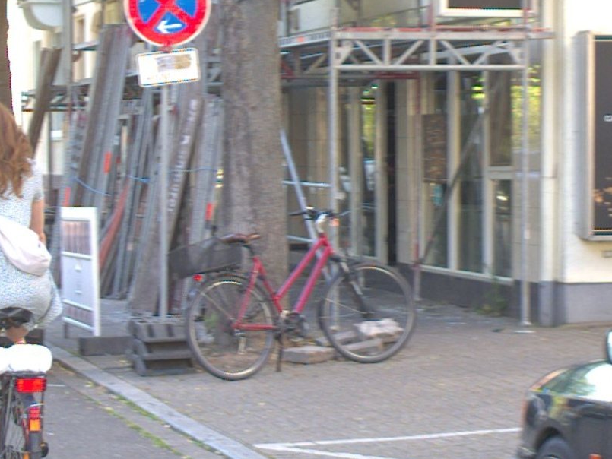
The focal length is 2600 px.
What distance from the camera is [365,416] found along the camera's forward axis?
15389 mm

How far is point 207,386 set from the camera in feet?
57.3

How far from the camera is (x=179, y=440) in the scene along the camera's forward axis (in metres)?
14.6

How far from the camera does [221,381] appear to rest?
58.2 ft

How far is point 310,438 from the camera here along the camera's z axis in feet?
47.5

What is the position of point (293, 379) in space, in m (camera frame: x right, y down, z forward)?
(-0.09, 1.01, 17.66)

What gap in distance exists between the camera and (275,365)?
17540 mm

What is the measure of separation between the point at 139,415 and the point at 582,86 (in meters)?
5.94

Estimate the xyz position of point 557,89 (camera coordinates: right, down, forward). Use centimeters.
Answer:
(202, -112, 2100)

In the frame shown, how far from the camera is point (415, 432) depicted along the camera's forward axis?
1457 centimetres

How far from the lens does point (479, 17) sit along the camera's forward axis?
67.2 ft

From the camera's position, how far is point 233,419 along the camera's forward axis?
50.9 feet

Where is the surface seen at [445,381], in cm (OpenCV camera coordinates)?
(91, 99, 1708)
